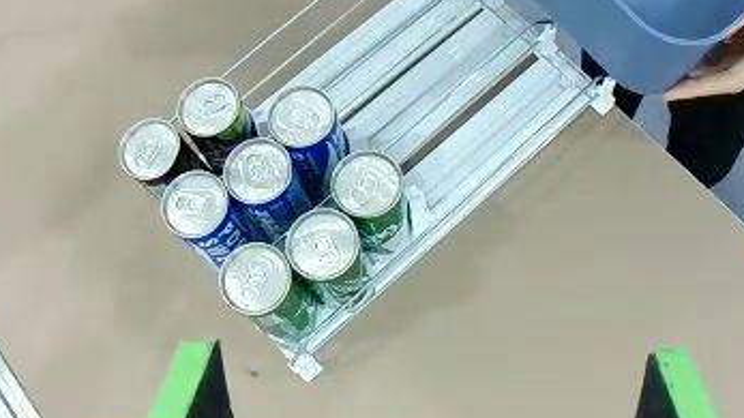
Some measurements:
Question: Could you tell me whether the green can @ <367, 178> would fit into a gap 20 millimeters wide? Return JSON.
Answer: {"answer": false}

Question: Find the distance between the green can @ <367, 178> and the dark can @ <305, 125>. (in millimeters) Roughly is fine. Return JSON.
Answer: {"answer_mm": 64}

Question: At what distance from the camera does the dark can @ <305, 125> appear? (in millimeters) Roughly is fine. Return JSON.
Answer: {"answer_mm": 567}

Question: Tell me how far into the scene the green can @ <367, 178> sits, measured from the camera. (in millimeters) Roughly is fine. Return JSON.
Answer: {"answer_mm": 550}

